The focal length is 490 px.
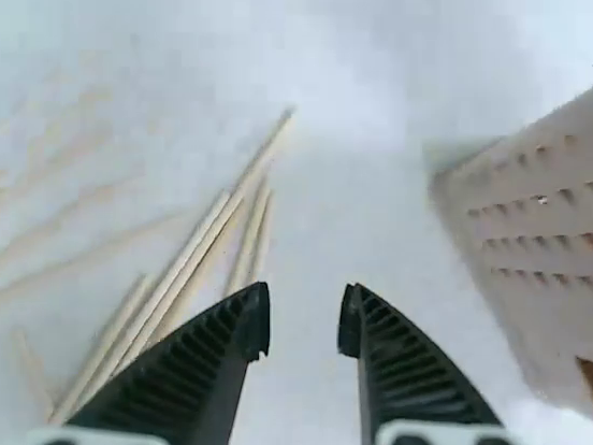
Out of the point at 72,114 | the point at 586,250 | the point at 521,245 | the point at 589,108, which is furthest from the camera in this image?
the point at 72,114

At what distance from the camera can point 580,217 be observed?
16.4cm

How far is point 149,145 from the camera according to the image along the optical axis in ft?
0.86

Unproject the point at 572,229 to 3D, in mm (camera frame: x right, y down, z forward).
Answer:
(94, 2, 172)

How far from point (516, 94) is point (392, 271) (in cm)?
12.0

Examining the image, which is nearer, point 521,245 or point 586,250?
point 586,250

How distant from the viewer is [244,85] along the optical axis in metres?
0.27

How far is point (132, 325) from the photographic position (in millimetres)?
254

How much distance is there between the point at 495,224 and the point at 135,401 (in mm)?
189

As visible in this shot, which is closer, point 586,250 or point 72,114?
point 586,250

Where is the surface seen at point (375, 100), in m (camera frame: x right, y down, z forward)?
(0.044, -0.068, 0.271)

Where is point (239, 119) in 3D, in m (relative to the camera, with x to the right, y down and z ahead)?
(-0.032, -0.057, 0.266)

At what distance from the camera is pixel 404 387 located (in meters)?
0.09

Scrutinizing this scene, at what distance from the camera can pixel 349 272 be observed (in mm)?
267

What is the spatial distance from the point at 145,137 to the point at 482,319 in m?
0.21

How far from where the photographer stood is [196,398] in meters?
0.09

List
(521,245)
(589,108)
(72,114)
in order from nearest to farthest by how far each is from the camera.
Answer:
(589,108) → (521,245) → (72,114)

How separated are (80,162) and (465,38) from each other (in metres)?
0.22

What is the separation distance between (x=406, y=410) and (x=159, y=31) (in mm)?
247

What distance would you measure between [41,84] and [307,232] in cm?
16.7

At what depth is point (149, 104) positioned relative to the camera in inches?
10.41

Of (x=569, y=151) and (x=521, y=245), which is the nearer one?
(x=569, y=151)

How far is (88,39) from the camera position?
0.26 meters
